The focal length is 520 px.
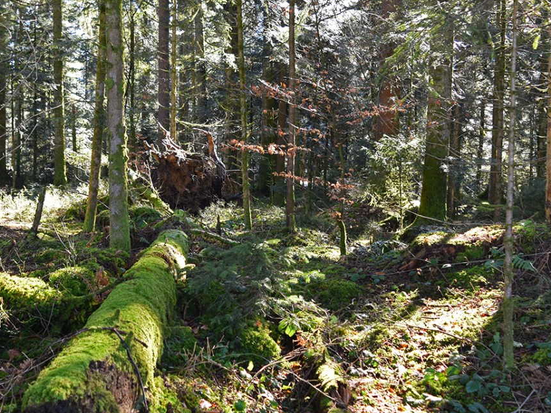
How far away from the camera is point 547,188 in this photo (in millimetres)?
15704

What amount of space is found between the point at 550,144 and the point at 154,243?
10441mm

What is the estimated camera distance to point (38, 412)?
2884 mm

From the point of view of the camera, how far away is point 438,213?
11.5m

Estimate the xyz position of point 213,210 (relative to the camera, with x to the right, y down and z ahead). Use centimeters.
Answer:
(-192, 11, 1561)

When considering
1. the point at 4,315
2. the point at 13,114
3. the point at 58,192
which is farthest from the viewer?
the point at 13,114

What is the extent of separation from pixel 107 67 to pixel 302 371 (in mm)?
4933

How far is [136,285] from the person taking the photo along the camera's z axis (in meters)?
5.38

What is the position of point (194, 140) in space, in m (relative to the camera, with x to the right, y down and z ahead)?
(-2.46, -1.98, 15.40)

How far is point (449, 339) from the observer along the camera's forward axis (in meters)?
6.40

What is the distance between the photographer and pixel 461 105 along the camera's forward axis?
29.3ft

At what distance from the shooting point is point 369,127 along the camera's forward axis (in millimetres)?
18711

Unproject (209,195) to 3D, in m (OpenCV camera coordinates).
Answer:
(-2.15, -0.34, 16.45)

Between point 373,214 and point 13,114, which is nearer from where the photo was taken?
point 373,214

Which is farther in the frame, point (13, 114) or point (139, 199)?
point (13, 114)

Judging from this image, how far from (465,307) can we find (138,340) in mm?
4781

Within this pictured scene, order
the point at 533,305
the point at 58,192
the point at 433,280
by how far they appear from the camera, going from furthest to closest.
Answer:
the point at 58,192 > the point at 433,280 > the point at 533,305

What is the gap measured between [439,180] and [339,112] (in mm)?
7792

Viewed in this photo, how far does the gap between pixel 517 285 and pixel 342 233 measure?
3.83 m

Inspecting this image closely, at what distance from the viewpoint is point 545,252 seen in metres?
8.26

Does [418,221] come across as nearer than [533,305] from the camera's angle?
No

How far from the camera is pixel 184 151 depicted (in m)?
13.3

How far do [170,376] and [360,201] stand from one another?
33.7 ft
